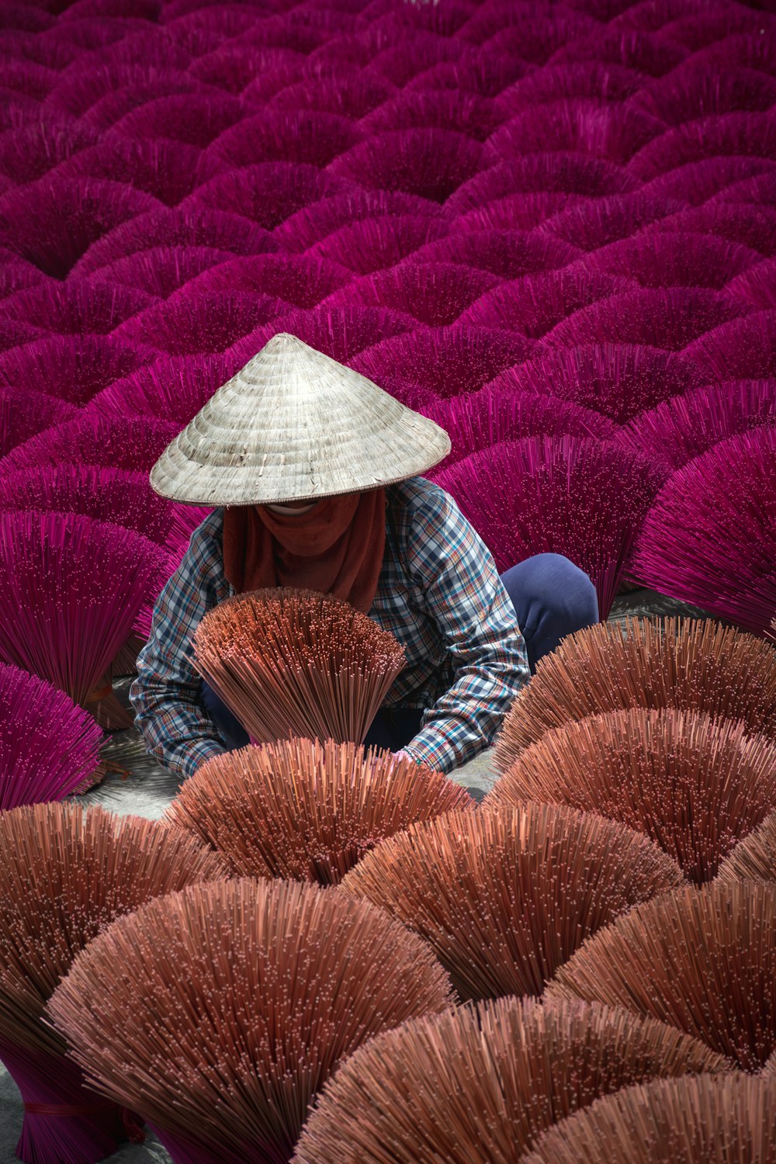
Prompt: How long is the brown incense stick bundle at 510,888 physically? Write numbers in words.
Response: Thirty-eight centimetres.

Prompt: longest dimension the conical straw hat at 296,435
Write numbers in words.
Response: Thirty-nine centimetres.

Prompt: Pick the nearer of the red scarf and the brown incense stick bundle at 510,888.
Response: The brown incense stick bundle.

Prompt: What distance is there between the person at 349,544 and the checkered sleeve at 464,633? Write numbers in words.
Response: Twenty-one centimetres.

